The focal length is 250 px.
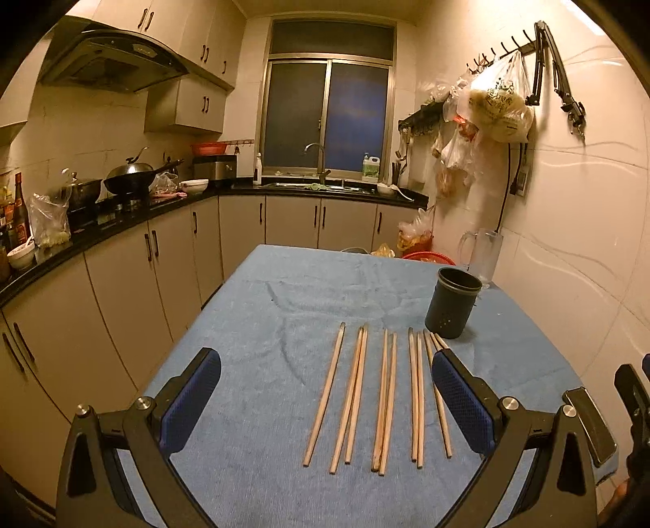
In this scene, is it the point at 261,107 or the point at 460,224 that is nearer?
the point at 460,224

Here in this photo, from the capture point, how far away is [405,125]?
5.325 feet

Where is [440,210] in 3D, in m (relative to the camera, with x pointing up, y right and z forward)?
(0.394, 0.671, 1.302)

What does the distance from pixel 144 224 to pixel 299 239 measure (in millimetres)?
1023

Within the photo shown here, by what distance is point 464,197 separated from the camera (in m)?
1.010

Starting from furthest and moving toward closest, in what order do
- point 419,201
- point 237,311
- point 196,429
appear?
point 419,201 → point 237,311 → point 196,429

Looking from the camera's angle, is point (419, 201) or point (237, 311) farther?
point (419, 201)

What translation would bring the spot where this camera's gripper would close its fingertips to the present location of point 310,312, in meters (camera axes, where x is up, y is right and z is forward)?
(-0.022, -0.023, 0.291)

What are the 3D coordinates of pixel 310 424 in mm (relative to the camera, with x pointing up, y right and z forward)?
(-150, -14, 226)

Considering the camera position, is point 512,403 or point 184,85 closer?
point 512,403

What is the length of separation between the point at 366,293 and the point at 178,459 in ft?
1.422

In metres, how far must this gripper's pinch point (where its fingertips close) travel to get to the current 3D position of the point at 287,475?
0.150

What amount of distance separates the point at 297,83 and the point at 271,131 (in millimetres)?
523

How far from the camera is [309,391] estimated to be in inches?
10.55

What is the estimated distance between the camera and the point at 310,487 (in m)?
0.160

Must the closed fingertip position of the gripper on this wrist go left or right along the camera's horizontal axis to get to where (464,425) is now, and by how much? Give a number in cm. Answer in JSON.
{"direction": "right", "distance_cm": 5.3}

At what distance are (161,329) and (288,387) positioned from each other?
3.628ft

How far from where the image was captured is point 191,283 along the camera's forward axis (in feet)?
4.442

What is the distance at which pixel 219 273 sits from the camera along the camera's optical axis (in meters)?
1.774

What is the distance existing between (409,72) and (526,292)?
206.9 cm

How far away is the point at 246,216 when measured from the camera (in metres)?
1.605

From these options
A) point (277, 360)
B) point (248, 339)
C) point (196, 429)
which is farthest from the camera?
point (248, 339)

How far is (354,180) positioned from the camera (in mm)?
2000

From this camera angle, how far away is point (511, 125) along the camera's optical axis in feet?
1.567

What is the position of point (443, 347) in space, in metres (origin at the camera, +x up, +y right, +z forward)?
(-0.110, 0.190, 0.356)

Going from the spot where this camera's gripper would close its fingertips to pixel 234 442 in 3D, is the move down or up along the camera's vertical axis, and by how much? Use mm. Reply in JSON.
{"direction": "down", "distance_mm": 125}

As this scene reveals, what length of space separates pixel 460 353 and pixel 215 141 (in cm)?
235.9
